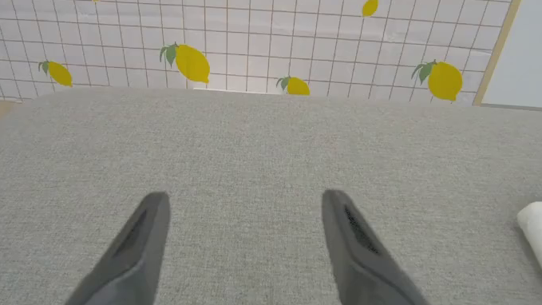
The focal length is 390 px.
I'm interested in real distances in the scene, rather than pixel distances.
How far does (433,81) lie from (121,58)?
728mm

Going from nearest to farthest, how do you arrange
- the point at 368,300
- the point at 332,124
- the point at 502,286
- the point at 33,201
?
the point at 368,300 → the point at 502,286 → the point at 33,201 → the point at 332,124

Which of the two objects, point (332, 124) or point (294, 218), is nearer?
point (294, 218)

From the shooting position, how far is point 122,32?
0.887 metres

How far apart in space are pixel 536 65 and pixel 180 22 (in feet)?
3.061

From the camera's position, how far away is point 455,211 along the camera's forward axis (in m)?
0.273

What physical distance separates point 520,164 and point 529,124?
0.090 meters

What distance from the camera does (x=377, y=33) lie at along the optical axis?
0.889m

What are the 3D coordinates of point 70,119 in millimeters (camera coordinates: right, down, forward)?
(-200, -34, 377)

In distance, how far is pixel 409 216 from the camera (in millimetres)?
267

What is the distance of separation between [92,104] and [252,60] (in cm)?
56.5

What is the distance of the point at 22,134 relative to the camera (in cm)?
35.3

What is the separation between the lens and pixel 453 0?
854 millimetres

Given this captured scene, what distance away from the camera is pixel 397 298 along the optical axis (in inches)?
3.35

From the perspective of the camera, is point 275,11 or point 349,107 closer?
point 349,107

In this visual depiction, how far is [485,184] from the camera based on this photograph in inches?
11.84

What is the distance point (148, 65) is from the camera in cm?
92.9

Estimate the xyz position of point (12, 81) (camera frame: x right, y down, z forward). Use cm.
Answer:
(-65.9, -18.5, 94.8)

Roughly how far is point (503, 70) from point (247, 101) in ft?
3.167

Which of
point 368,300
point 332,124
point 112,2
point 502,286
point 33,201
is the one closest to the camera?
point 368,300

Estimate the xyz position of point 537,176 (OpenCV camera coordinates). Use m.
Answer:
(0.204, 0.018, 0.317)

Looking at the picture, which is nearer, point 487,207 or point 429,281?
point 429,281

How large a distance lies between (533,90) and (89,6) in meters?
1.170
